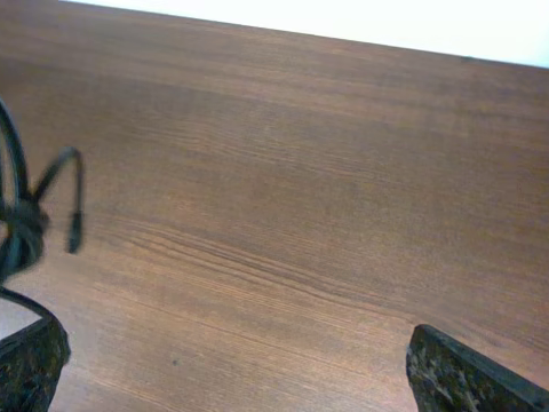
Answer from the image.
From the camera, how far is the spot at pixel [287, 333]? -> 45.8 centimetres
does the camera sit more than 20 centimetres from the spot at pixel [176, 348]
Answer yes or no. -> Yes
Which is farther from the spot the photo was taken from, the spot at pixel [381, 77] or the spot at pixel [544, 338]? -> The spot at pixel [381, 77]
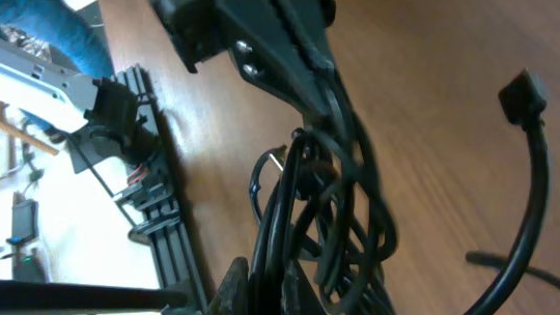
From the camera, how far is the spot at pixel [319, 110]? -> 14.7 centimetres
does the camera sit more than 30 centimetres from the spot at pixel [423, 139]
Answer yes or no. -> Yes
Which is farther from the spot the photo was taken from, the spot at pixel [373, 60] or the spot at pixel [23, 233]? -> The spot at pixel [23, 233]
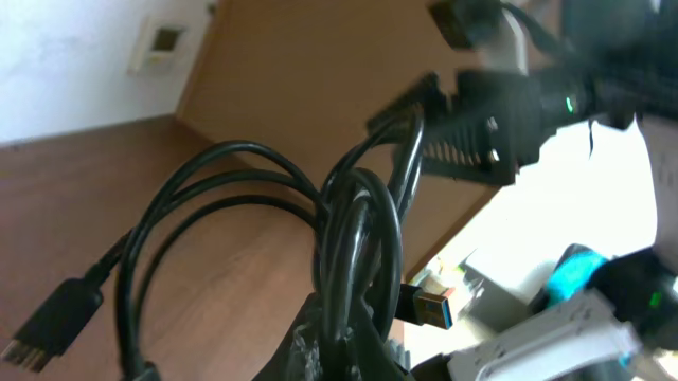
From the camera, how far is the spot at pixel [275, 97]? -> 92.5 centimetres
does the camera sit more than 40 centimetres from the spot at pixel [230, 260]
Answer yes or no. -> Yes
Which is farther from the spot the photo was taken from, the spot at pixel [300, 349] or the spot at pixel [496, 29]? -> The spot at pixel [496, 29]
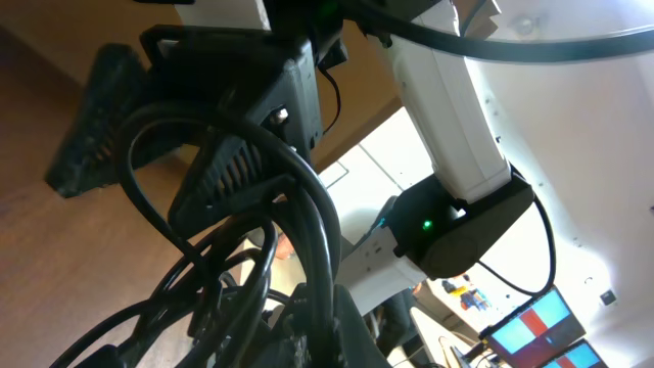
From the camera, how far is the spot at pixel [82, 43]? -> 70.7 centimetres
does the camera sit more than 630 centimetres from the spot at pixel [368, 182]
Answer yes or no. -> No
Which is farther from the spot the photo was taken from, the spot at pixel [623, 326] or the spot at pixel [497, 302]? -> The spot at pixel [623, 326]
